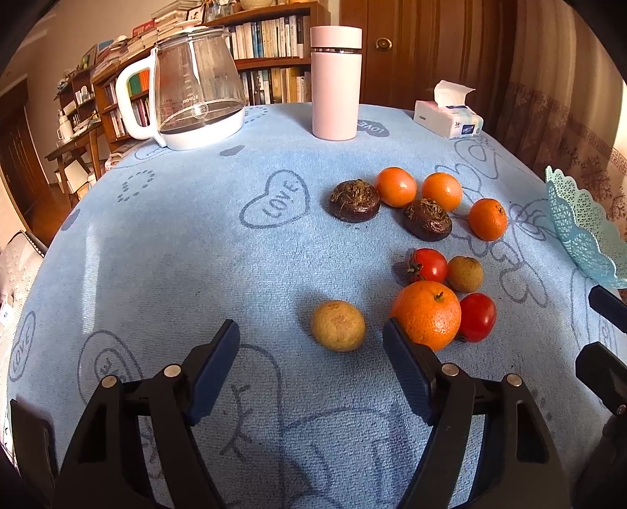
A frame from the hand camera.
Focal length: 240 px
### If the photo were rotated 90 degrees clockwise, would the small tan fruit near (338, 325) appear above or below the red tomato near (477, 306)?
above

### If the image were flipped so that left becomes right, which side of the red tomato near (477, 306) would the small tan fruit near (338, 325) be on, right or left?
right

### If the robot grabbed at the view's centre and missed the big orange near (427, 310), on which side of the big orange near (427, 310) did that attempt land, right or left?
left

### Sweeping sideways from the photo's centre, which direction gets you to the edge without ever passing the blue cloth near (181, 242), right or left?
right

